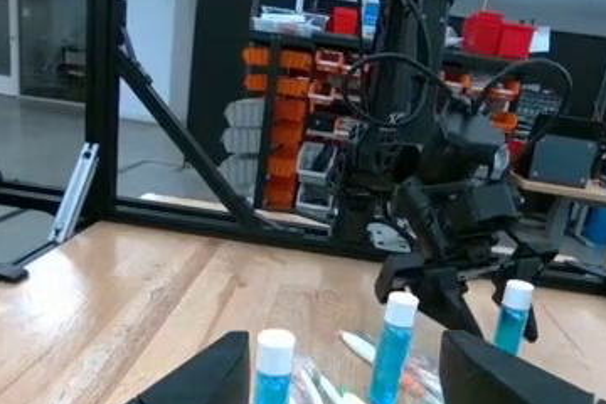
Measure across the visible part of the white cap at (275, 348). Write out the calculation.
True size ~ 2.6 cm
Opposite edges: (274, 375), (277, 329)
Apparent size = sqrt((277 - 274)**2 + (375 - 329)**2) = 46 px
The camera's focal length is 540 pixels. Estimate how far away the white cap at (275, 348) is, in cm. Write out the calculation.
Depth = focal length * true size / apparent size = 540 * 2.6 / 46 = 30.5 cm
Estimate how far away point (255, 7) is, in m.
4.429
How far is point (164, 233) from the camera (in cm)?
76.4
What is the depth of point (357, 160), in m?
0.695
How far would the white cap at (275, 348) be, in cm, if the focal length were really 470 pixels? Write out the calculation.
Depth = focal length * true size / apparent size = 470 * 2.6 / 46 = 26.6 cm
